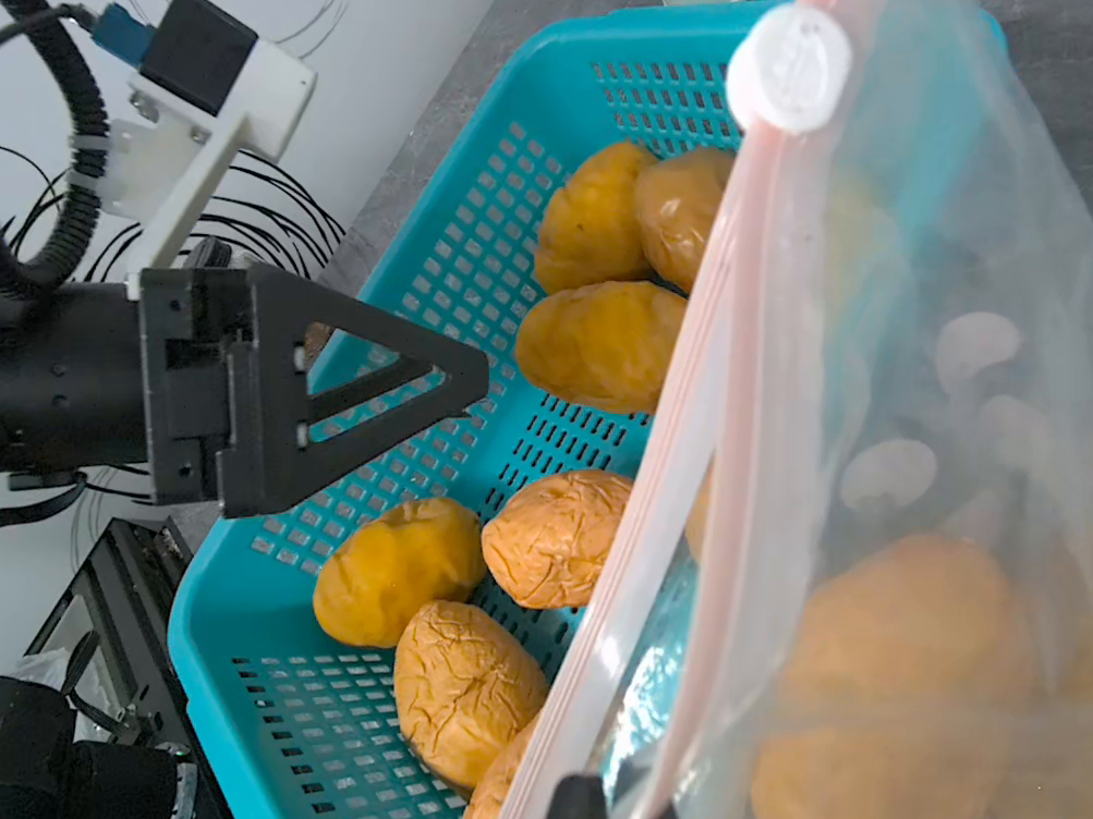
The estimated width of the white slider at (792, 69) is 0.016 m.
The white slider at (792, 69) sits 0.098 m from the camera.
